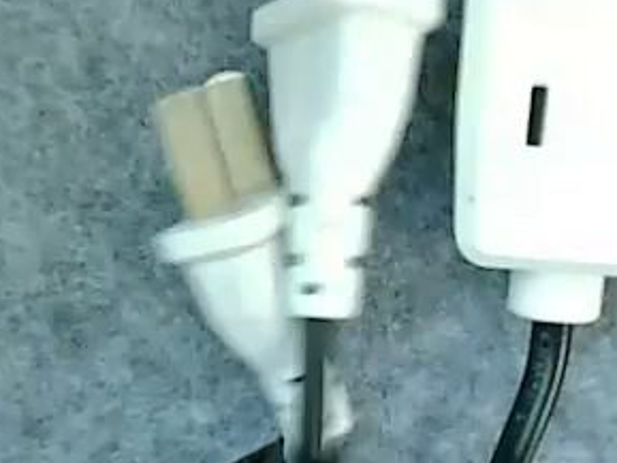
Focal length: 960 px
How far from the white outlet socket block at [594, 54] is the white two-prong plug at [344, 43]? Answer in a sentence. The distance of the white two-prong plug at [344, 43] from the white outlet socket block at [594, 54] is about 27 mm.
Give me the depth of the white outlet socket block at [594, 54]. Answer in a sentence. The camera sees the white outlet socket block at [594, 54] at a depth of 105 mm.
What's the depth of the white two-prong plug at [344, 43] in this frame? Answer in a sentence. The camera depth at the white two-prong plug at [344, 43] is 111 mm.
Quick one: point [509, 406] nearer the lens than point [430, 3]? no
